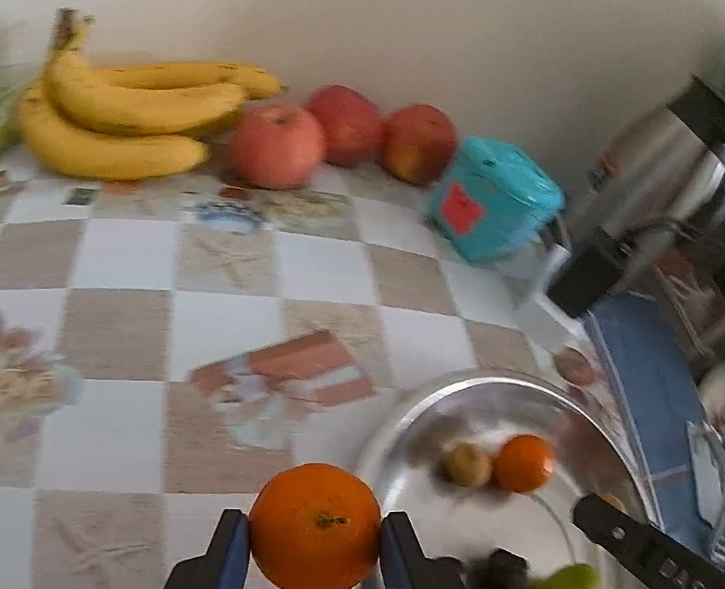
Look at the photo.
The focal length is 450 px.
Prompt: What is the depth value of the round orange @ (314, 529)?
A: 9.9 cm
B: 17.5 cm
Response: A

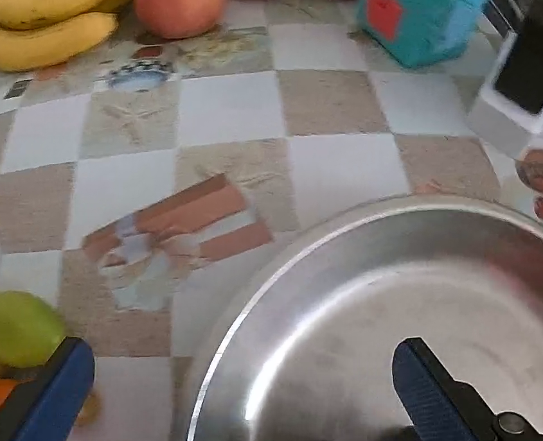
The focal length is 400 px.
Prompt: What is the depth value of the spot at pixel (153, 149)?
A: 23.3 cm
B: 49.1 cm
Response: A

